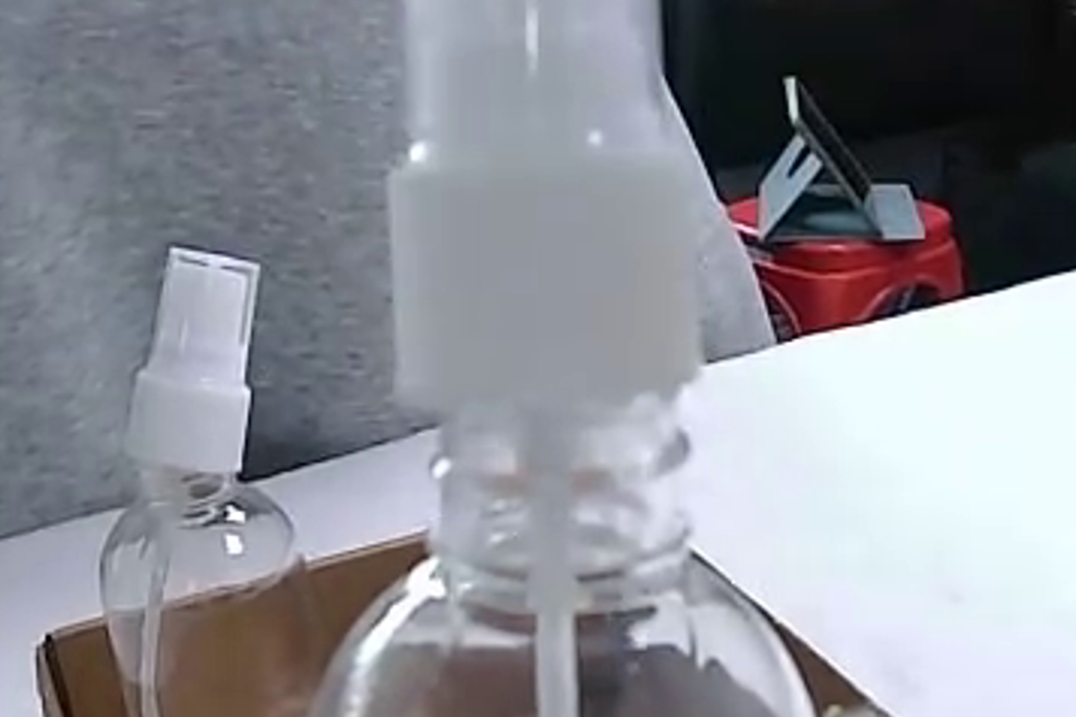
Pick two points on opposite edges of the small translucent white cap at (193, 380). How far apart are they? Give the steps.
Actual span ~ 4.4 cm
Edges: (181, 470), (212, 255)
Apparent span = sqrt((212 - 181)**2 + (470 - 255)**2) = 217 px
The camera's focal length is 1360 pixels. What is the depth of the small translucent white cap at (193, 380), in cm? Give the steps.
Depth = focal length * actual span / apparent span = 1360 * 4.4 / 217 = 27.6 cm
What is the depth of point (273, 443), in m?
0.556
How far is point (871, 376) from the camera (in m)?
0.619
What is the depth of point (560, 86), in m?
0.091
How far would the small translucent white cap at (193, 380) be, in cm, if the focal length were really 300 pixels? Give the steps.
Depth = focal length * actual span / apparent span = 300 * 4.4 / 217 = 6.1 cm
